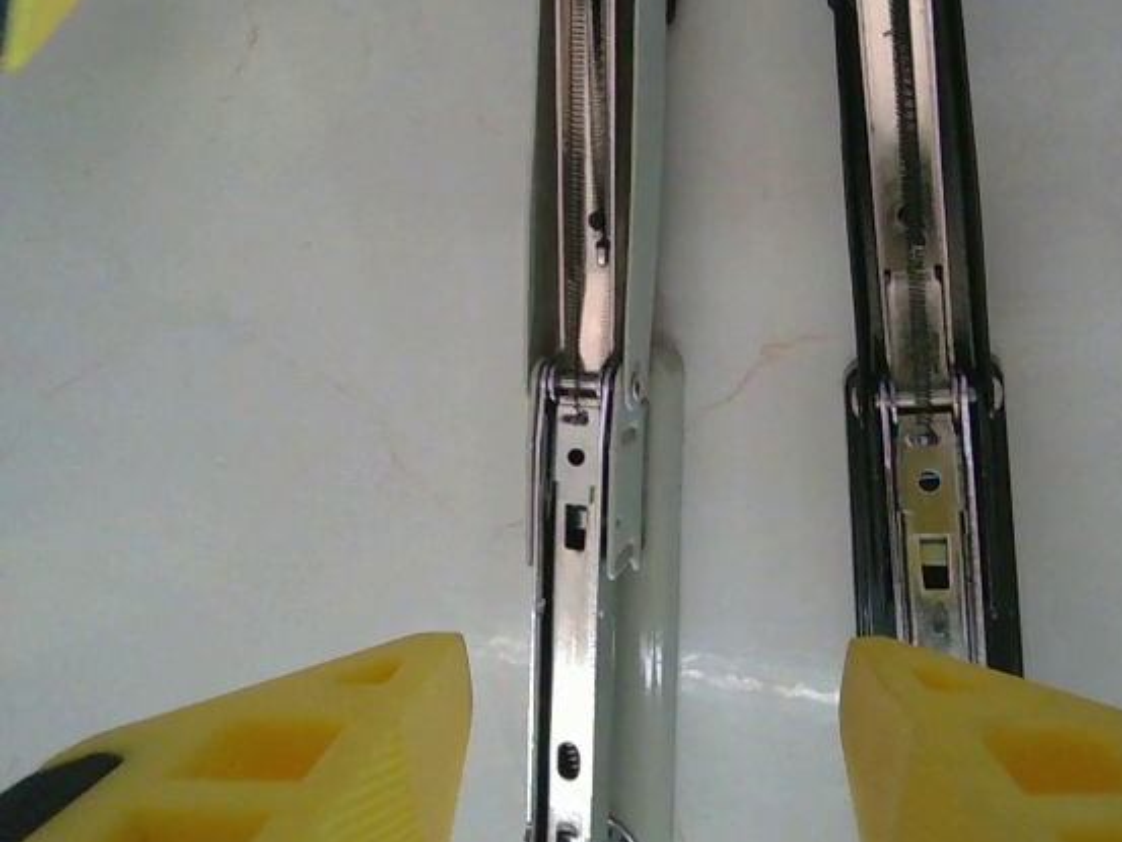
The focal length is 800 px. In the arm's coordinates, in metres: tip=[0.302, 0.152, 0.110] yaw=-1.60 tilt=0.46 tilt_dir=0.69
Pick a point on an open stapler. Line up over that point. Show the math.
Open stapler: at (599, 205)
Spot straight below the gripper: (783, 485)
Offset right in the picture ≈ -0.034 m
Offset up in the picture ≈ 0.061 m
Picture right, in the arm's axes = (cos(yaw), sin(yaw)) = (cos(-1.60), sin(-1.60)) = (-0.029, -1.000)
Picture up, in the arm's axes = (-sin(yaw), cos(yaw)) = (1.000, -0.029)
Move = offset right · picture right + offset up · picture up = -0.034 · (-0.029, -1.000) + 0.061 · (1.000, -0.029) = (0.062, 0.032) m
New position = tip + move = (0.302, 0.152) + (0.062, 0.032) = (0.364, 0.184) m
Length of the move = √(0.062² + 0.032²) = 0.070 m
Lined up to begin with (within 0.02 m)? 0.070 ≥ 0.02, so no
